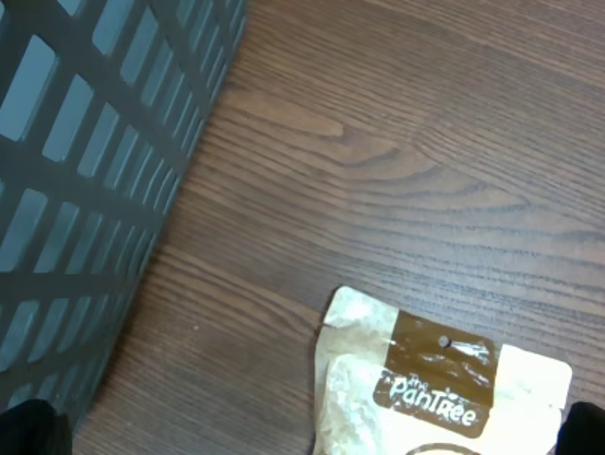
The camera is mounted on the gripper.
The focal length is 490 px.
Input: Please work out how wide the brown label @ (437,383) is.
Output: 6.9 cm
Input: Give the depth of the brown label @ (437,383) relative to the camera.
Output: 30.2 cm
